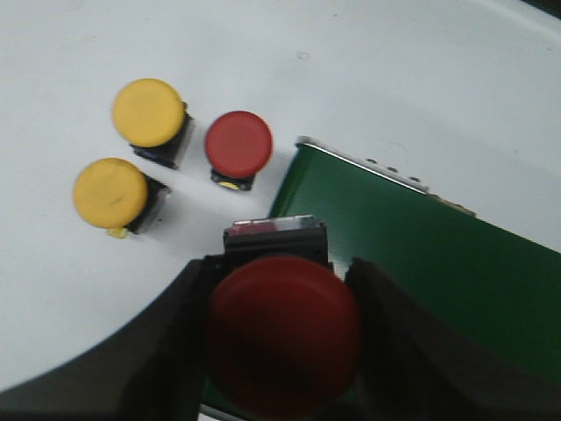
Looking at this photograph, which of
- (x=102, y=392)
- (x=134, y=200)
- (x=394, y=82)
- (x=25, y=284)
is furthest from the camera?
(x=394, y=82)

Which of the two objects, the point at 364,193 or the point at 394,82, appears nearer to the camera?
the point at 364,193

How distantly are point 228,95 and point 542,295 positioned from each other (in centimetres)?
24.0

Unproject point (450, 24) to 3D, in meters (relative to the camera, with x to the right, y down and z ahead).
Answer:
(0.132, -0.130, 0.338)

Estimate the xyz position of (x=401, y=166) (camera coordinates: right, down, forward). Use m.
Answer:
(0.090, -0.019, 0.323)

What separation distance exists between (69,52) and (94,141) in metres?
0.068

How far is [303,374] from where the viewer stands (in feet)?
0.329

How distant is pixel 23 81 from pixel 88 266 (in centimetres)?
13.8

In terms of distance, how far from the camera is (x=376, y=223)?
24.7 cm

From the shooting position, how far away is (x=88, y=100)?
1.010 ft

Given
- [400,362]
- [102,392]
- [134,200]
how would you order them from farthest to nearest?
[134,200] > [400,362] > [102,392]

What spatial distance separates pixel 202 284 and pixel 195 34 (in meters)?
0.253

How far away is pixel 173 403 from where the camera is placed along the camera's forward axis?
0.276 ft

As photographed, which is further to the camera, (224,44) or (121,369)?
(224,44)

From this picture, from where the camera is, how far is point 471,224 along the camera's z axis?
25.2 cm

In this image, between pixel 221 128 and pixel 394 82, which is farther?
pixel 394 82

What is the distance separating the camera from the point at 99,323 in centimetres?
29.3

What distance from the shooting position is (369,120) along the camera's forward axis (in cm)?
32.4

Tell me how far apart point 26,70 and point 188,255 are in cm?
17.3

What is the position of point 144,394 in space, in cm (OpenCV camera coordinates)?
(-2.1, 3.2, 6.7)

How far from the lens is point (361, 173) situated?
0.248m

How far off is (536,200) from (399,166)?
0.109 metres

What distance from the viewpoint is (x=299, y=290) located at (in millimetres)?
101
